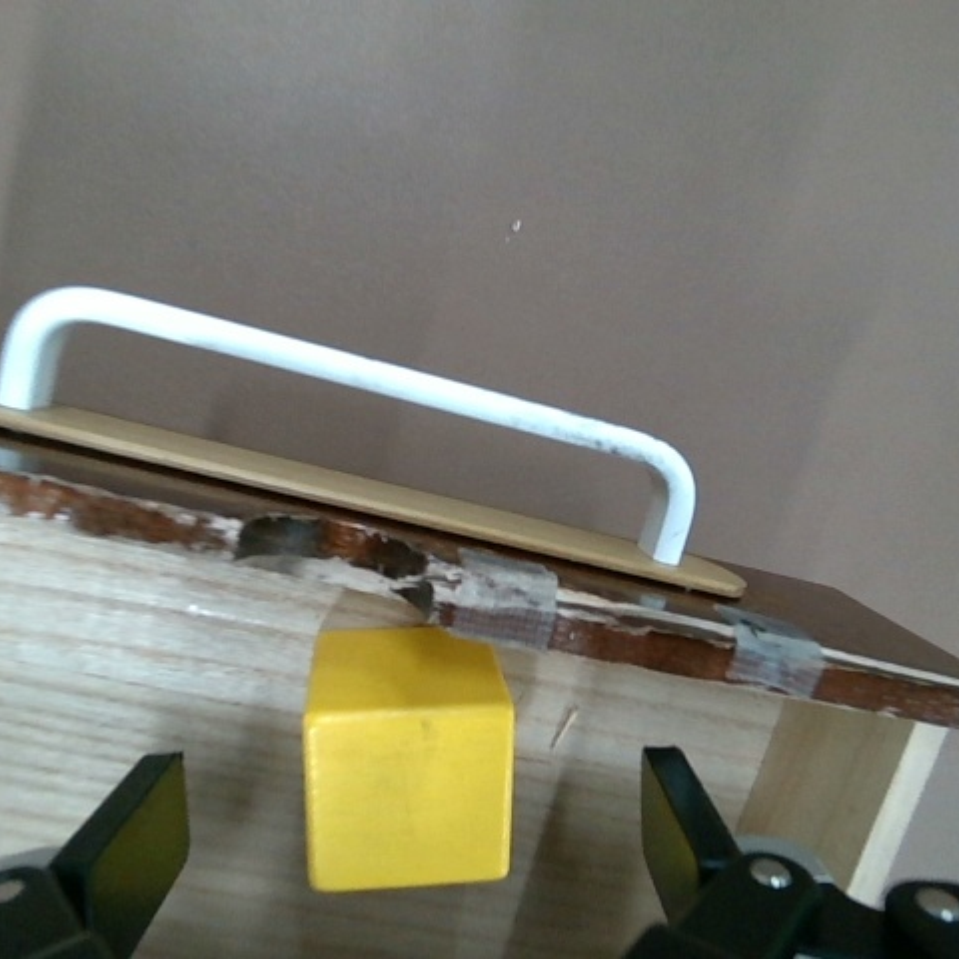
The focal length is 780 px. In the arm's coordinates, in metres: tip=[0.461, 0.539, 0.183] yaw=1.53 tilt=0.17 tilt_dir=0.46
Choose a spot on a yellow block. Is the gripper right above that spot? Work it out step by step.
Yellow block: at (410, 710)
Spot straight below the gripper: (414, 729)
Error right in the image ≈ -0.001 m
Error up in the image ≈ 0.004 m
Image right, in the arm's axes = (cos(yaw), sin(yaw)) = (cos(1.53), sin(1.53)) = (0.041, 0.999)
Image up, in the arm's axes = (-sin(yaw), cos(yaw)) = (-0.999, 0.041)
Move = error right × image right + error up × image up = -0.001 × (0.041, 0.999) + 0.004 × (-0.999, 0.041) = (-0.004, -0.001) m
Goal = tip + move = (0.461, 0.539) + (-0.004, -0.001) = (0.457, 0.538) m
Length of the move = √((-0.004)² + (-0.001)²) = 0.004 m
Lined up (within 0.02 m)? 0.004 < 0.02, so yes
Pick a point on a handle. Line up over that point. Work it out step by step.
Handle: at (42, 324)
Spot straight below the gripper: (414, 729)
Error right in the image ≈ -0.078 m
Error up in the image ≈ 0.091 m
Image right, in the arm's axes = (cos(yaw), sin(yaw)) = (cos(1.53), sin(1.53)) = (0.041, 0.999)
Image up, in the arm's axes = (-sin(yaw), cos(yaw)) = (-0.999, 0.041)
Move = error right × image right + error up × image up = -0.078 × (0.041, 0.999) + 0.091 × (-0.999, 0.041) = (-0.094, -0.074) m
Goal = tip + move = (0.461, 0.539) + (-0.094, -0.074) = (0.367, 0.465) m
Length of the move = √((-0.094)² + (-0.074)²) = 0.120 m
Lined up to begin with (within 0.02 m)? 0.120 ≥ 0.02, so no
